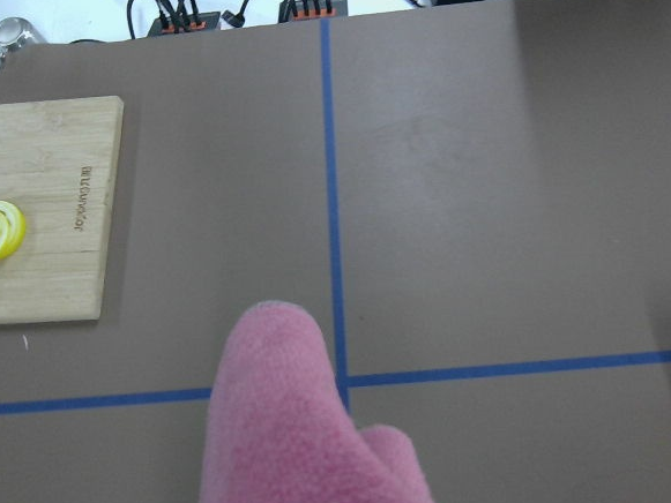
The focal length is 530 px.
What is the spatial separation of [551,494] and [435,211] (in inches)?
10.35

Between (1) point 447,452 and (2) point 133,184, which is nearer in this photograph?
(1) point 447,452

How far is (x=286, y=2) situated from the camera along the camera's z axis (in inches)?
25.86

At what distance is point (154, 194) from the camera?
0.545 meters

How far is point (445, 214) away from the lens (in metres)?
0.517

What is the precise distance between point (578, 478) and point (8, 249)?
551 mm

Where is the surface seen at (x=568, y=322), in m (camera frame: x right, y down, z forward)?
(0.209, 0.064, 0.478)

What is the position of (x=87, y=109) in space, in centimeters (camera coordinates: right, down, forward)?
(-26.2, -15.1, 56.4)

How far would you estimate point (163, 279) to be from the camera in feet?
1.699

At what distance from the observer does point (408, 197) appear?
52.4cm

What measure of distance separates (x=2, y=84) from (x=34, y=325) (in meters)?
0.283

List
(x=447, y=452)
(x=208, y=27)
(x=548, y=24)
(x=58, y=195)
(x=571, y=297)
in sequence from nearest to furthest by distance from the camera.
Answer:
(x=447, y=452), (x=571, y=297), (x=58, y=195), (x=548, y=24), (x=208, y=27)

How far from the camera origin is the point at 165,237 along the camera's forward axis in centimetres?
53.1

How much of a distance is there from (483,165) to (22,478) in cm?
51.2

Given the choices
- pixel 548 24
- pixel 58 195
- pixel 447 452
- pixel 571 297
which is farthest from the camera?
pixel 548 24

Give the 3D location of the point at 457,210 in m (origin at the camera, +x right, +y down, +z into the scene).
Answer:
(0.119, -0.040, 0.517)

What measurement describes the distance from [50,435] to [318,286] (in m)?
0.274

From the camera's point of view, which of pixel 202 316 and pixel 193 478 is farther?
pixel 202 316

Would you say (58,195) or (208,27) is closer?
(58,195)

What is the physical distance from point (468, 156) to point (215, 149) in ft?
0.852

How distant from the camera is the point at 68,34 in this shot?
0.747 metres

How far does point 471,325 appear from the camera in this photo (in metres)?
0.483

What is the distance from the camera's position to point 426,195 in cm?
52.3
